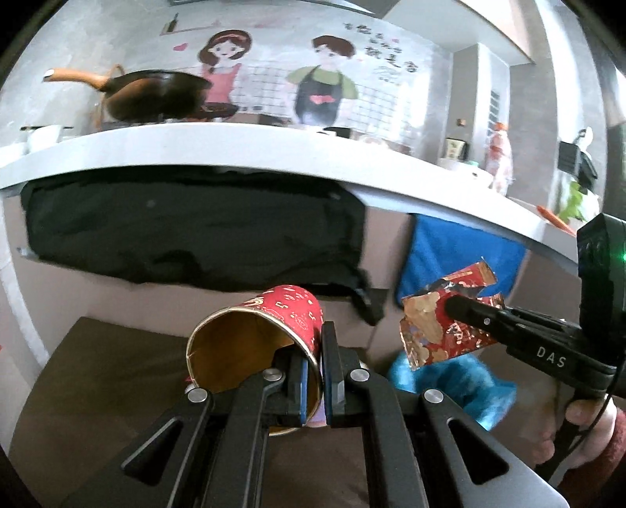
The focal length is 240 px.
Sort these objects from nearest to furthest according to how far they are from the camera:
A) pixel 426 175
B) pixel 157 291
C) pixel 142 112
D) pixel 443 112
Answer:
pixel 426 175 < pixel 157 291 < pixel 142 112 < pixel 443 112

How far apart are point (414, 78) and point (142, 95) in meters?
0.93

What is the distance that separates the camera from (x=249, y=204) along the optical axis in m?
0.29

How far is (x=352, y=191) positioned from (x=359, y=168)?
0.05 metres

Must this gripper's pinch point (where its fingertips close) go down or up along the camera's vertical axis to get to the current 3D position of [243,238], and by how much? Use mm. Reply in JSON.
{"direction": "up", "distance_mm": 67}

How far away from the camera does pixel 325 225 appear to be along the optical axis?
1.039ft

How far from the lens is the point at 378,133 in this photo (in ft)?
2.56

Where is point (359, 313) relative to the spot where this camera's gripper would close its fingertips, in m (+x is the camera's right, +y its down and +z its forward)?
(0.075, 0.047, 0.252)

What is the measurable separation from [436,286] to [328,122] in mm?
774

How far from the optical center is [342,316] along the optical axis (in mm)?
394

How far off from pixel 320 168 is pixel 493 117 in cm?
88.7

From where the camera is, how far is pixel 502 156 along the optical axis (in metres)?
0.53

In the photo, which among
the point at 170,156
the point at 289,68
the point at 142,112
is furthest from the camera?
the point at 289,68

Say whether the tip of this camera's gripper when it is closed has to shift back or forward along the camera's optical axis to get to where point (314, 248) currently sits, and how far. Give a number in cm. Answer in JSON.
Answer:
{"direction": "forward", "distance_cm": 19.5}

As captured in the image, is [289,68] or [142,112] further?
[289,68]

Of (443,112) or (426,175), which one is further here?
(443,112)

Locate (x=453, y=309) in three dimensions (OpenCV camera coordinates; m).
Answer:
(0.103, 0.034, 0.153)

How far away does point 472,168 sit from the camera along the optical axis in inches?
17.27

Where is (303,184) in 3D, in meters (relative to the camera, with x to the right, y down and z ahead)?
(-0.013, -0.103, 0.301)

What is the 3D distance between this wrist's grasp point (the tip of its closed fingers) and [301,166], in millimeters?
200

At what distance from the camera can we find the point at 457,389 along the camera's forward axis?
39.5cm

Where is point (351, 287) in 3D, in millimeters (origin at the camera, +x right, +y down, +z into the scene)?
(53, 33, 335)

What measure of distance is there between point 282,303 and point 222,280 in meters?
0.24

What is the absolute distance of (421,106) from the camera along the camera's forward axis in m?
0.74

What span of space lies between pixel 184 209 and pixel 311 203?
0.548ft

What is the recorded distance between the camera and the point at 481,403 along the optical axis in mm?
315

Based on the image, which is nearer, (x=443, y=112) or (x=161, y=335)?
(x=161, y=335)
